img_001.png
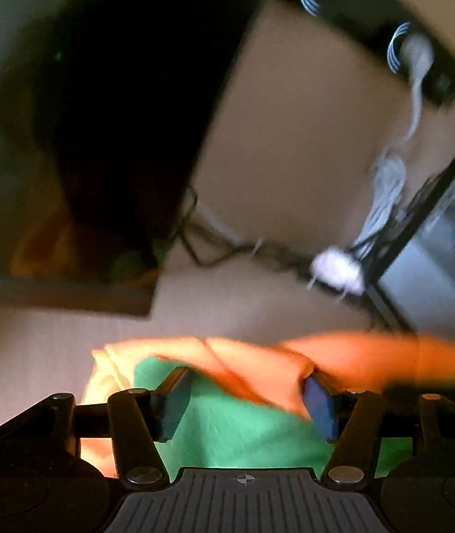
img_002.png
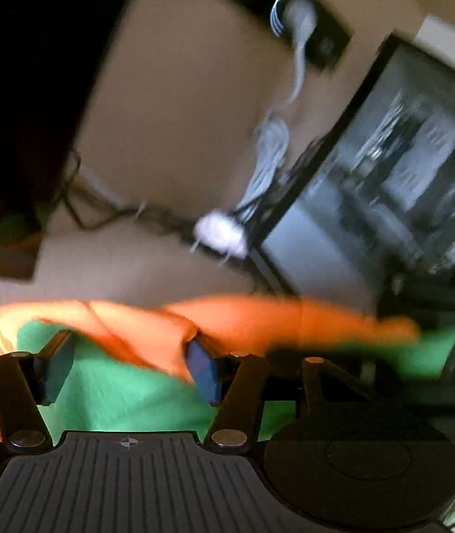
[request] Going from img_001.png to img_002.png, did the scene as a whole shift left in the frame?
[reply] yes
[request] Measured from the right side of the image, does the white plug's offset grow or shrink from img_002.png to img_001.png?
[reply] shrink
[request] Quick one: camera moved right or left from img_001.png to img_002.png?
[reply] right
